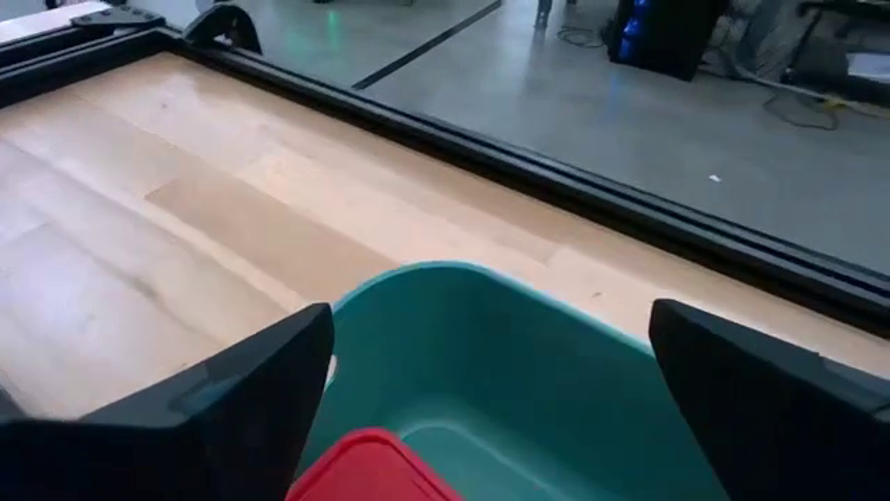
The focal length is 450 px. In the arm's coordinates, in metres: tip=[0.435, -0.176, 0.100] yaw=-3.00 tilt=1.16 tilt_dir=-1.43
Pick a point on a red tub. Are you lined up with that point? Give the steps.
Red tub: pixel (369, 468)
Going straight down, the gripper lands at: (469, 475)
Error right in the image ≈ -0.028 m
Error up in the image ≈ -0.025 m
Image right, in the arm's axes = (cos(yaw), sin(yaw)) = (cos(-3.00), sin(-3.00)) = (-0.990, -0.141)
Image up, in the arm's axes = (-sin(yaw), cos(yaw)) = (0.141, -0.990)
Move = error right × image right + error up × image up = -0.028 × (-0.990, -0.141) + (-0.025) × (0.141, -0.990) = (0.024, 0.029) m
New position = tip + move = (0.435, -0.176) + (0.024, 0.029) = (0.459, -0.147) m
Distance to move = √(0.024² + 0.029²) = 0.038 m
Lined up (within 0.02 m)? 0.038 ≥ 0.02, so no
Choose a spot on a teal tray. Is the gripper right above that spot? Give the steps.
Teal tray: pixel (458, 320)
Going straight down, the gripper lands at: (469, 475)
Error right in the image ≈ -0.004 m
Error up in the image ≈ 0.040 m
Image right, in the arm's axes = (cos(yaw), sin(yaw)) = (cos(-3.00), sin(-3.00)) = (-0.990, -0.141)
Image up, in the arm's axes = (-sin(yaw), cos(yaw)) = (0.141, -0.990)
Move = error right × image right + error up × image up = -0.004 × (-0.990, -0.141) + 0.040 × (0.141, -0.990) = (0.010, -0.039) m
New position = tip + move = (0.435, -0.176) + (0.010, -0.039) = (0.445, -0.215) m
Distance to move = √(0.010² + (-0.039)²) = 0.040 m
Lined up (within 0.02 m)? 0.040 ≥ 0.02, so no
